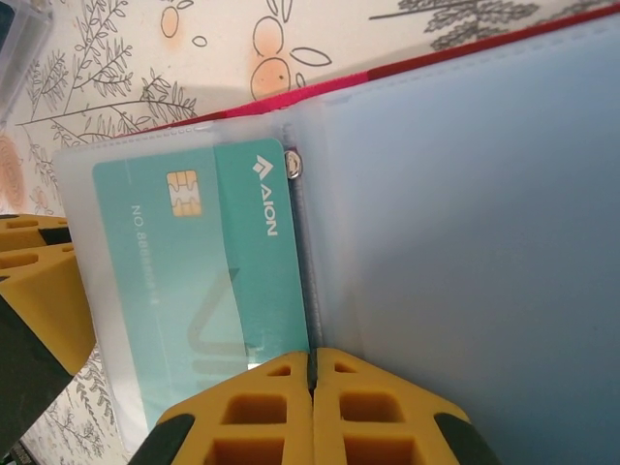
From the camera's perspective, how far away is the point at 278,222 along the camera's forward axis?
0.08 metres

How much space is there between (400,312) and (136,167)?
7.0 centimetres

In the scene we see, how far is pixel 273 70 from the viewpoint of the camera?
3.52 inches

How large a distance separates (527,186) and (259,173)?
5.1 cm

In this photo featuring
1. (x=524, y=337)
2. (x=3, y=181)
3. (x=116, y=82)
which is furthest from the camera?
(x=3, y=181)

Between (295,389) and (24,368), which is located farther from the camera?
(24,368)

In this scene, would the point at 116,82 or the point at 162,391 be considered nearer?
the point at 162,391

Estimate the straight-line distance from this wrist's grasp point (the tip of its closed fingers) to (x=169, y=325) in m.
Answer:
0.04

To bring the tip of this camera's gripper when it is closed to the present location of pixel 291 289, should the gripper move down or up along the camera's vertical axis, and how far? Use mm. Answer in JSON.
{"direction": "up", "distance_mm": 21}

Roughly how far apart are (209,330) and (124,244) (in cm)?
3.2

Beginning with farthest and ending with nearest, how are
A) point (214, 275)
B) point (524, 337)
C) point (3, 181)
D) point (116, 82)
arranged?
point (3, 181), point (116, 82), point (214, 275), point (524, 337)

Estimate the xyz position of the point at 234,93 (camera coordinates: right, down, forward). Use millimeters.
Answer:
(-20, -36, 99)

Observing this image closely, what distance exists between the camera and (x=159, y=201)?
91 mm

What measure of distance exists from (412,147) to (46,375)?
11.8cm

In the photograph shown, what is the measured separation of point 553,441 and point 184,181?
3.53 inches

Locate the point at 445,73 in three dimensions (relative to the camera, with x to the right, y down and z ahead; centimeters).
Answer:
(2.3, -2.7, 6.6)

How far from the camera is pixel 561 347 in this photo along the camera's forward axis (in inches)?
2.49

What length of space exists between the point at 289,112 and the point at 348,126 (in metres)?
0.01

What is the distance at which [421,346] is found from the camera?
0.08 m

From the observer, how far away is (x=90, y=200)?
3.95 inches

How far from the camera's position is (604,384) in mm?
61

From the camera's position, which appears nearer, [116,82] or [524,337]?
[524,337]

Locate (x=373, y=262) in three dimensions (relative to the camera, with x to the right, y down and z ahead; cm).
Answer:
(1.3, 0.6, 7.8)

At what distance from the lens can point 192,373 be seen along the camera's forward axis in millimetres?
100

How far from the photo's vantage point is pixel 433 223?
70 mm

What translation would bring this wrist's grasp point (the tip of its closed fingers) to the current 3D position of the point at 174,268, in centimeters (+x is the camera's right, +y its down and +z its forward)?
(-3.4, -2.5, 0.1)

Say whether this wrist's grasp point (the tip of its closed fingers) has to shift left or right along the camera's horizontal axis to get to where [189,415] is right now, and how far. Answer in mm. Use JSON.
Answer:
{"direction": "left", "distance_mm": 21}
